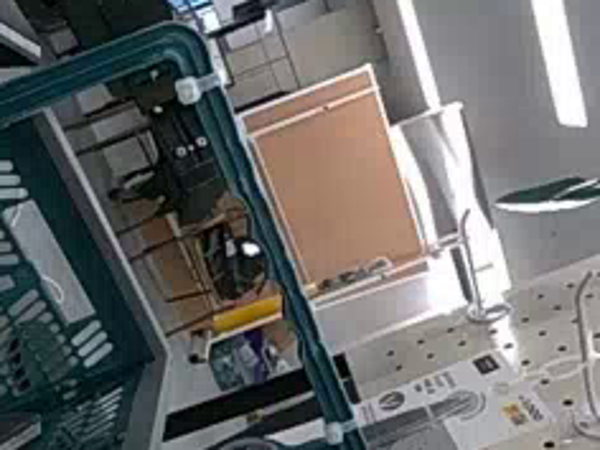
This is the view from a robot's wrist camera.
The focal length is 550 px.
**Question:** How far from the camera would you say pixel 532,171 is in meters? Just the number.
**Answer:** 4.28

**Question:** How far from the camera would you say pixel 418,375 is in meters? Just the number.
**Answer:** 0.45

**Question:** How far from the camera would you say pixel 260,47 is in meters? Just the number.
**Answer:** 5.88

